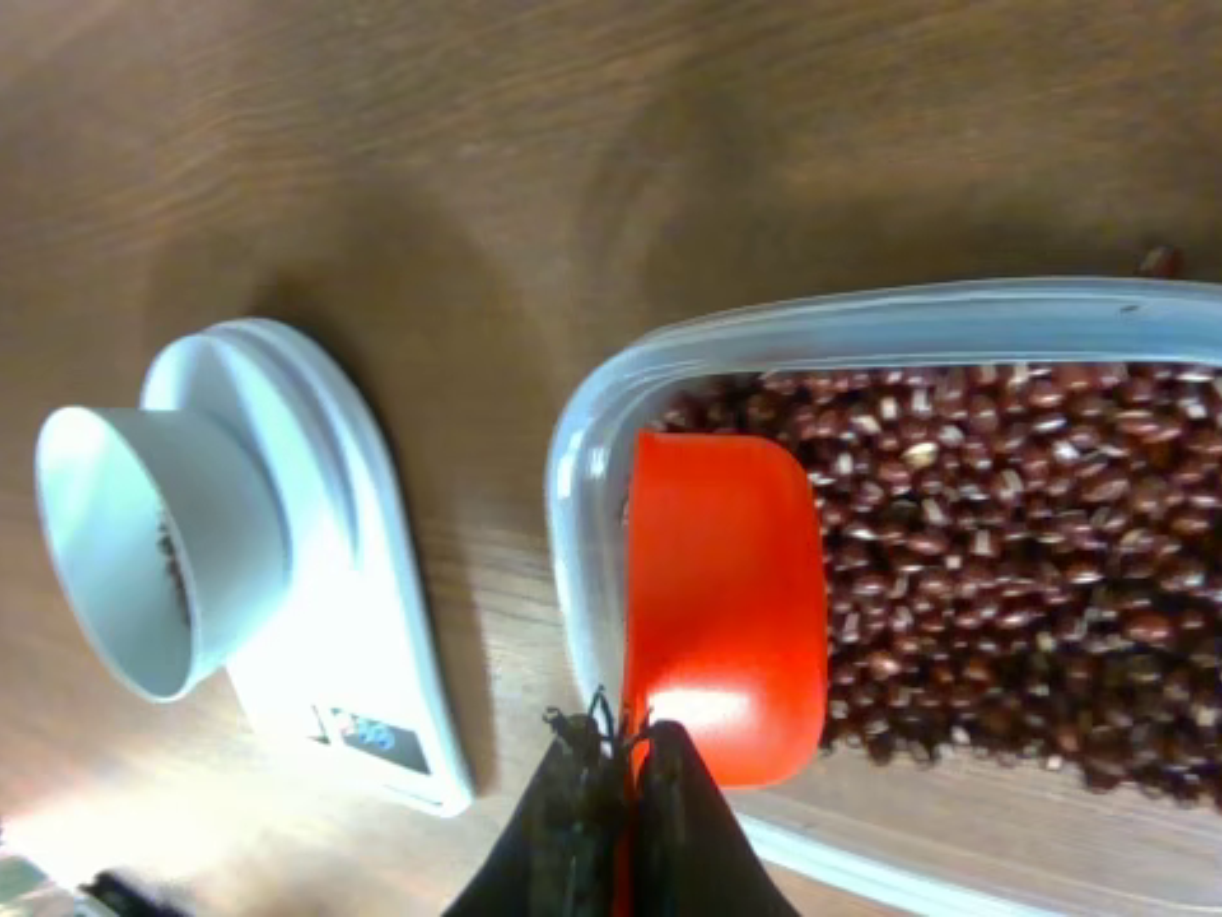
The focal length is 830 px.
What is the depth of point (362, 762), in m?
0.386
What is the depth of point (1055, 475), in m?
0.163
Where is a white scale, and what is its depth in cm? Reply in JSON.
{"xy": [334, 673], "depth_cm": 36.9}
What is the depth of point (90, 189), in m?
0.435
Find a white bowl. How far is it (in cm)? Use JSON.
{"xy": [120, 495], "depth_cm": 36.7}
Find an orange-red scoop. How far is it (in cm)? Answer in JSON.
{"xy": [726, 564], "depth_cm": 10.9}
